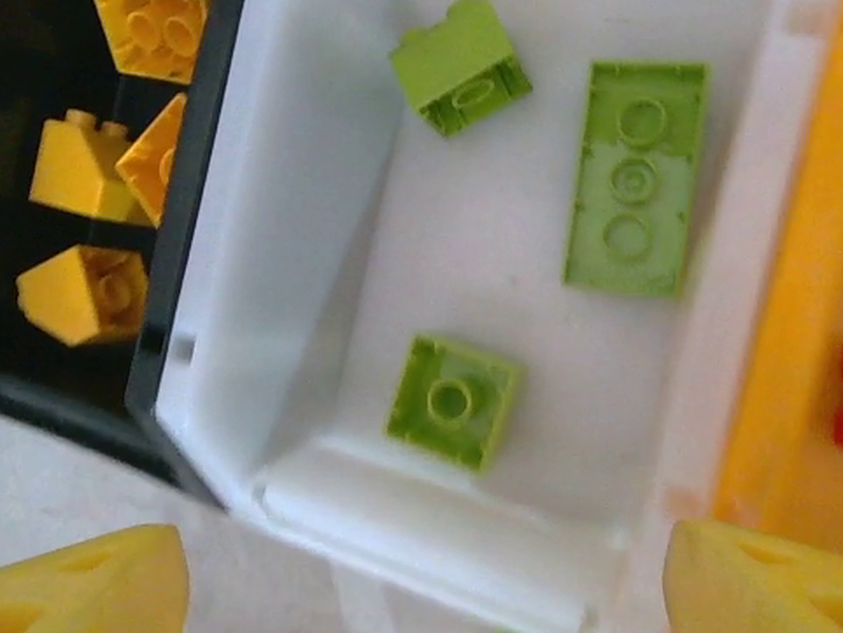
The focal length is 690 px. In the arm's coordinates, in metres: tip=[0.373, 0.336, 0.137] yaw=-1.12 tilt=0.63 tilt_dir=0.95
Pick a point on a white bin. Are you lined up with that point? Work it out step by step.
White bin: pixel (300, 244)
Where the gripper would land if it went straight down: (554, 446)
Gap right in the picture ≈ -0.059 m
Gap up in the picture ≈ 0.059 m
Picture right, in the arm's axes = (cos(yaw), sin(yaw)) = (cos(-1.12), sin(-1.12)) = (0.436, -0.900)
Picture up, in the arm's axes = (-sin(yaw), cos(yaw)) = (0.900, 0.436)
Move = gap right × picture right + gap up × picture up = -0.059 × (0.436, -0.900) + 0.059 × (0.900, 0.436) = (0.027, 0.079) m
Goal = tip + move = (0.373, 0.336) + (0.027, 0.079) = (0.400, 0.415) m
Distance to move = √(0.027² + 0.079²) = 0.083 m
Lined up (within 0.02 m)? 0.083 ≥ 0.02, so no
